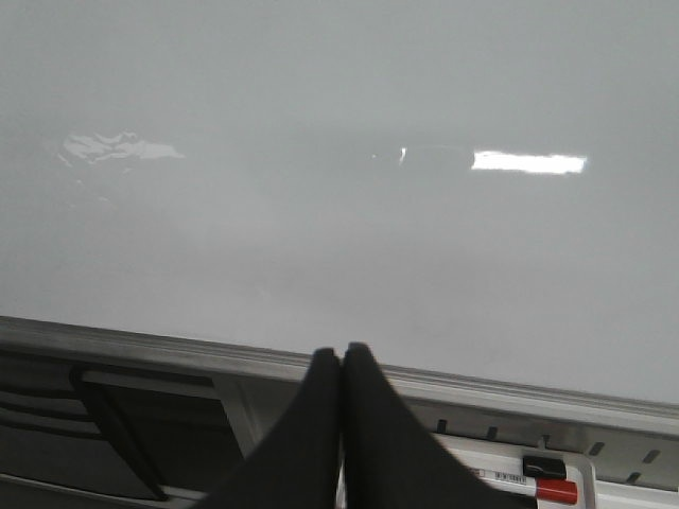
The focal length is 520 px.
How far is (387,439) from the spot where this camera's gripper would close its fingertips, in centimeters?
4.1

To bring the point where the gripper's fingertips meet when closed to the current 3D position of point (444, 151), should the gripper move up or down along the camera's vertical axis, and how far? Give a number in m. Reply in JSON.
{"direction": "up", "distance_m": 0.083}

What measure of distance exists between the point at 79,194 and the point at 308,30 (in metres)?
0.184

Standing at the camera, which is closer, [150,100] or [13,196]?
[150,100]

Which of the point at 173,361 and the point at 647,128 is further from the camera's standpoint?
the point at 173,361

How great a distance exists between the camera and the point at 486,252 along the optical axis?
29.8 cm

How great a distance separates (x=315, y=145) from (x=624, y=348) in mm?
209

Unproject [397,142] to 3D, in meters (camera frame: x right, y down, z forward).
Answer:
(0.030, -0.057, 0.296)

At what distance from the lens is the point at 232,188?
32.1 cm

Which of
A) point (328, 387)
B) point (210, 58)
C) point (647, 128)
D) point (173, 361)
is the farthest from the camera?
point (173, 361)

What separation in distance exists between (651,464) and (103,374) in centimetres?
46.4

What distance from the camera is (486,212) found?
29.3 cm

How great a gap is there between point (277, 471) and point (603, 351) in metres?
0.277

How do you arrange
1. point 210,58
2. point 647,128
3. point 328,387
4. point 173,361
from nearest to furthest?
point 328,387, point 647,128, point 210,58, point 173,361

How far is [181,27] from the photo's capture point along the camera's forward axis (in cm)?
30.8

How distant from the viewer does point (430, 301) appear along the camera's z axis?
31.0 centimetres

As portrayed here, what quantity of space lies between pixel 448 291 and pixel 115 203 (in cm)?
21.9

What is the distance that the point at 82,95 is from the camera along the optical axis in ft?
1.083

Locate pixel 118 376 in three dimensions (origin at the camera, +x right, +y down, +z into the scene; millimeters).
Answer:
(-201, 119, 466)

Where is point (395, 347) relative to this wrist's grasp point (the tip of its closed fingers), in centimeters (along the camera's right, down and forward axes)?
(3.1, 3.2, 20.3)

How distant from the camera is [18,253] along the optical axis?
359mm

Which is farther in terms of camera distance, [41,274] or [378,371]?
[41,274]

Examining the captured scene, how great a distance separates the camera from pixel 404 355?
32.0 cm

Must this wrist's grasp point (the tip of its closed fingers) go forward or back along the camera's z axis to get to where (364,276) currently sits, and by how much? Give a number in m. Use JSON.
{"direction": "forward", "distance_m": 0.198}

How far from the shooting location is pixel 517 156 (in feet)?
0.929

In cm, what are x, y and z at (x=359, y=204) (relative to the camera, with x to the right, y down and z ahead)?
(0.9, -2.3, 30.7)

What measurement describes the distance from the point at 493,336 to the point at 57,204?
0.959ft
